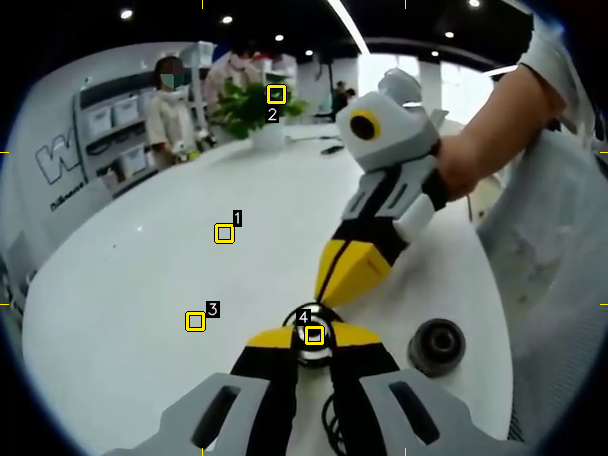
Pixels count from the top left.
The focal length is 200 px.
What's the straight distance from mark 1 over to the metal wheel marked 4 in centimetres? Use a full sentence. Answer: Measured point to point, mark 1 and the metal wheel marked 4 are 19.6 centimetres apart.
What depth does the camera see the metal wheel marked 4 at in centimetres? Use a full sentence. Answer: The metal wheel marked 4 is at a depth of 12.0 centimetres.
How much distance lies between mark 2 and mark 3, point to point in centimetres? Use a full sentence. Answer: As the crow flies, mark 2 to mark 3 is 73.9 centimetres.
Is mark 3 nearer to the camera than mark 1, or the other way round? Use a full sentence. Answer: Looking at mark 1 and mark 3, what sits nearer the lens is mark 3.
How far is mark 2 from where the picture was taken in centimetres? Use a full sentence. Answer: The camera is separated from mark 2 by 60.1 centimetres.
